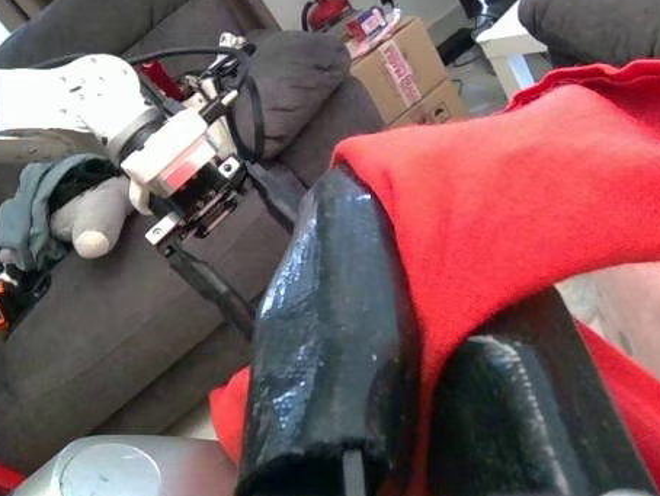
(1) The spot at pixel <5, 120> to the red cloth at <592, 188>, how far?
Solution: 37.5 cm
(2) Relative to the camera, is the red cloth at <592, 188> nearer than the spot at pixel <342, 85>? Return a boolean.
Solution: true
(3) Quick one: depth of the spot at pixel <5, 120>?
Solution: 35.1 cm
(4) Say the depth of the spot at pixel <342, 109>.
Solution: 113.7 cm
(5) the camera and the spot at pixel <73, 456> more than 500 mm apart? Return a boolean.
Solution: false
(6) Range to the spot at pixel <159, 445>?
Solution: 35.2 cm
